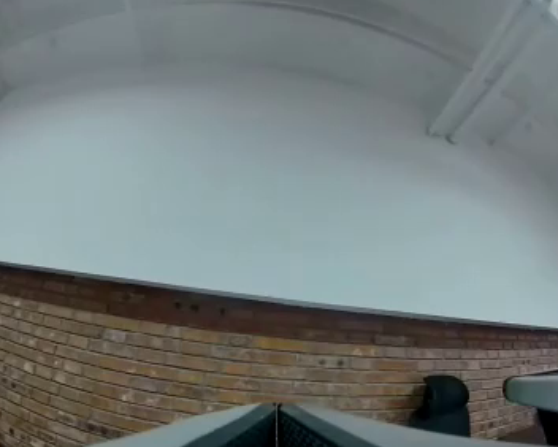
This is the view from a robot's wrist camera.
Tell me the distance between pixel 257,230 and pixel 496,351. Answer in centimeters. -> 157.1
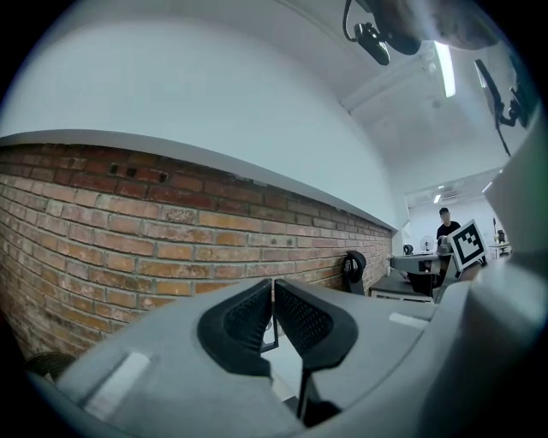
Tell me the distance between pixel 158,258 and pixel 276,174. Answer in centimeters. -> 47.5
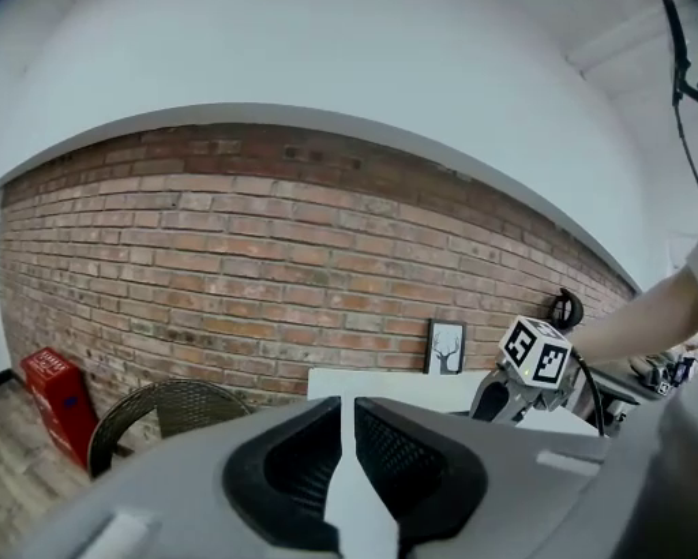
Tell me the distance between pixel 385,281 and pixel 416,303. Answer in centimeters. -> 12.9
